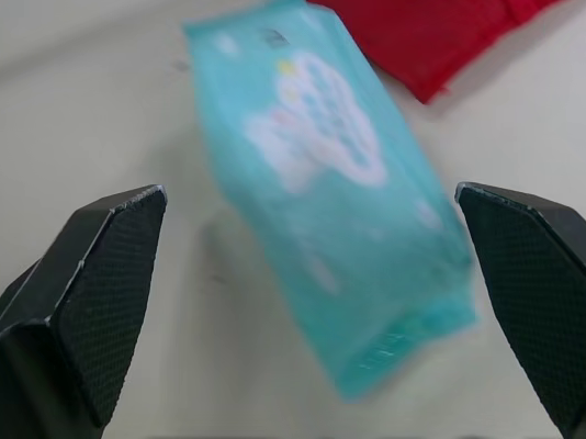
Operator: Measure the teal wipes pack for me, longest side. In centimetres, please.
Robot: 9.7
Operator: 3 cm: is the teal wipes pack wider than that? Write 1 for yes and 0 for no.
Robot: 1
Operator: From this vantage point, how far off is the teal wipes pack? In centimetres, please.
Robot: 9.6
